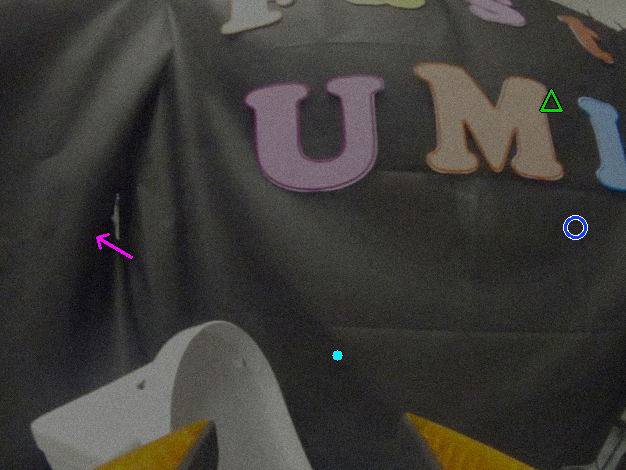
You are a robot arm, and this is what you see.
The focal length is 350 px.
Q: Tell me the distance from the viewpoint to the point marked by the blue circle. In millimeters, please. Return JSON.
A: {"estimate_mm": 654}
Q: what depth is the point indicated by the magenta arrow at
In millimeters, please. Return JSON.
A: {"estimate_mm": 668}
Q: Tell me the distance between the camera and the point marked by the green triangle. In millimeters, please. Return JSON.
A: {"estimate_mm": 671}
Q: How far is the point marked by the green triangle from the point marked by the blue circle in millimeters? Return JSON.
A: {"estimate_mm": 380}
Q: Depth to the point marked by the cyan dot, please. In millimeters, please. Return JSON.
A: {"estimate_mm": 721}
